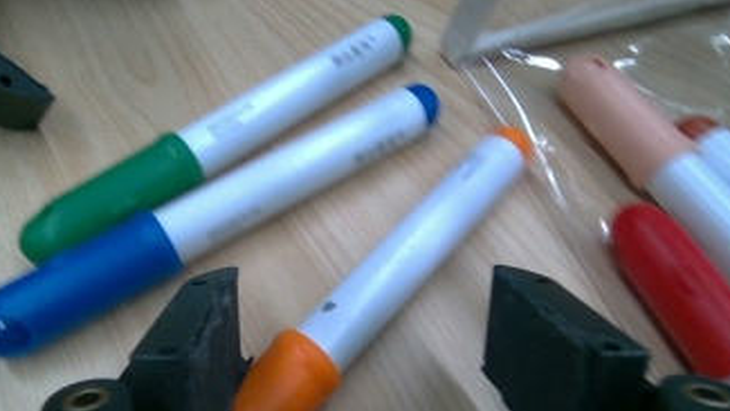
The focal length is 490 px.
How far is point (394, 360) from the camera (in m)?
0.117
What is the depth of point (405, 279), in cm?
11.2
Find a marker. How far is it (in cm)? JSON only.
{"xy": [192, 153], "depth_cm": 12.8}
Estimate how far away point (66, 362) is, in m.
0.114
